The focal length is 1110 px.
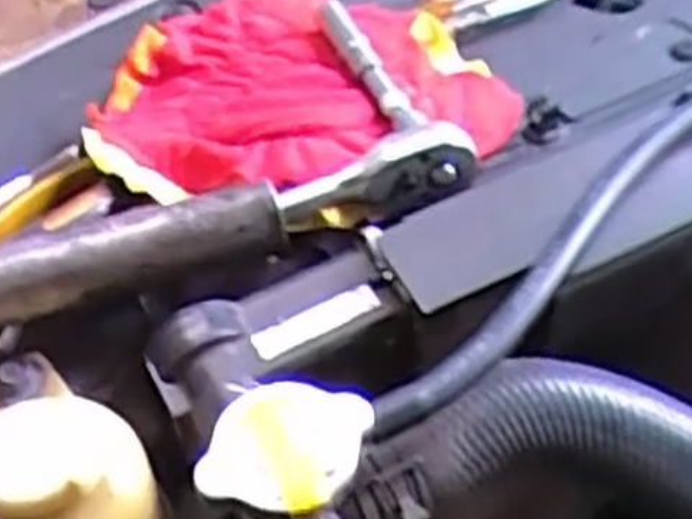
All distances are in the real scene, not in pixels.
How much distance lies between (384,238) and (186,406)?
99 mm

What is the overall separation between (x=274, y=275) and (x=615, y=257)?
13.1 centimetres

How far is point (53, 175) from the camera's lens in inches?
19.39

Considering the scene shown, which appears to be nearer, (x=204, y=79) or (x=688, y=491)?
(x=688, y=491)

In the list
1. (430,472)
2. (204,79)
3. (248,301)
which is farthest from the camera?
(204,79)

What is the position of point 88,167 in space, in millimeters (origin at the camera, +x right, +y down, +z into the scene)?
(-114, -41, 487)

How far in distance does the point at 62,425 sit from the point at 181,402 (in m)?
0.043

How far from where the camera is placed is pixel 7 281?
0.404 meters

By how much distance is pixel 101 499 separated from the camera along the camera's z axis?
1.221 feet

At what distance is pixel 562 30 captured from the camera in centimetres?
53.7

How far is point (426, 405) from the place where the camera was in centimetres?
36.3

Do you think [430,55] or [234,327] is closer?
[234,327]

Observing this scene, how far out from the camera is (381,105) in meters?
0.482

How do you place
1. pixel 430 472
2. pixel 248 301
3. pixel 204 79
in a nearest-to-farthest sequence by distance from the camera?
pixel 430 472, pixel 248 301, pixel 204 79

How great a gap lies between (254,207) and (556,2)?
0.782 ft

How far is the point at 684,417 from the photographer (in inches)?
15.51

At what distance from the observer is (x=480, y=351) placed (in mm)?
373

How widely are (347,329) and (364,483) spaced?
7.1cm

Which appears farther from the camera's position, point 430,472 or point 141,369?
point 141,369

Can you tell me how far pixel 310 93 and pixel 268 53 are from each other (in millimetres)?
38

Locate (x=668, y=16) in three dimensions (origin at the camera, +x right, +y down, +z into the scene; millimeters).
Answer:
(152, -115, 535)

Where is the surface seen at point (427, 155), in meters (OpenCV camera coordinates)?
(0.032, -0.041, 0.445)

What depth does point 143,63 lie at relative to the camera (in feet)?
1.793
